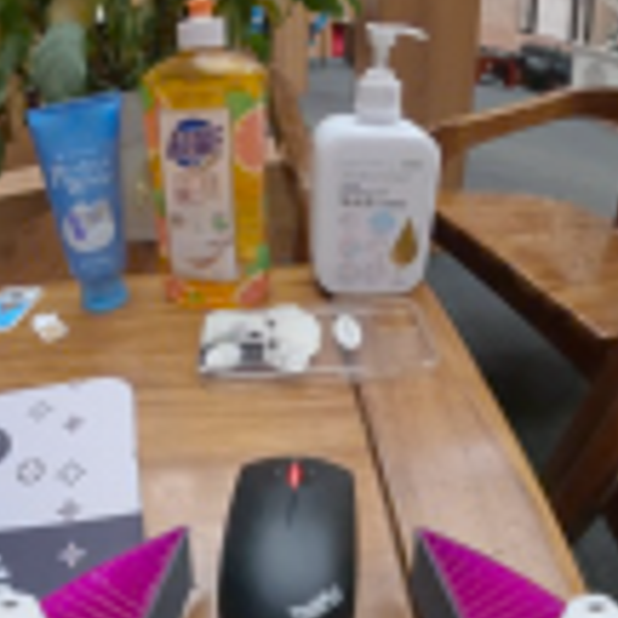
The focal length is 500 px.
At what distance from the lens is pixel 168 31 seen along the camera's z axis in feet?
2.09

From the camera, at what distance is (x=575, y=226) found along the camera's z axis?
38.47 inches

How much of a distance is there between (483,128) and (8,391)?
103.3 centimetres

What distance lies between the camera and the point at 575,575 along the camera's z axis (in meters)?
0.19

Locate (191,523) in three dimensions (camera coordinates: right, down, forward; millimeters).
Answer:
(-55, 100, 217)

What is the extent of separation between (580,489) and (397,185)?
1.396 ft

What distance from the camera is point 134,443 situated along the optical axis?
0.837ft

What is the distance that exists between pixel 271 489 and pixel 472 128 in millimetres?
993

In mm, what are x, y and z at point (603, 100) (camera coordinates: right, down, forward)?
(745, -549, 1027)

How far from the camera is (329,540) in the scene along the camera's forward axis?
186 mm

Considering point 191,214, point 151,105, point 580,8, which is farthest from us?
point 580,8

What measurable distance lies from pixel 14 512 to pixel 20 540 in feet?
0.06

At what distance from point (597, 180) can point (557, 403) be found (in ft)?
7.14

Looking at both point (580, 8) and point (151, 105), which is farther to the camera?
point (580, 8)

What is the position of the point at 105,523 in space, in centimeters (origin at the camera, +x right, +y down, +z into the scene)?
(-9.8, 10.1, 21.0)

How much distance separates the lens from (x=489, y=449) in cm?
25.7

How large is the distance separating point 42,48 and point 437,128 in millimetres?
769

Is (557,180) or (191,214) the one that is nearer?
(191,214)

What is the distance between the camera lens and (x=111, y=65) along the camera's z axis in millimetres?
666

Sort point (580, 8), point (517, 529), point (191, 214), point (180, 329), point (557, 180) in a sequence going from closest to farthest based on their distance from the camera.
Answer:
point (517, 529) < point (191, 214) < point (180, 329) < point (557, 180) < point (580, 8)

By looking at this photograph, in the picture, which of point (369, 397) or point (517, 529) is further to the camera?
point (369, 397)

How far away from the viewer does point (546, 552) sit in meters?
0.20

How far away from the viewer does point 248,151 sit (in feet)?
1.01
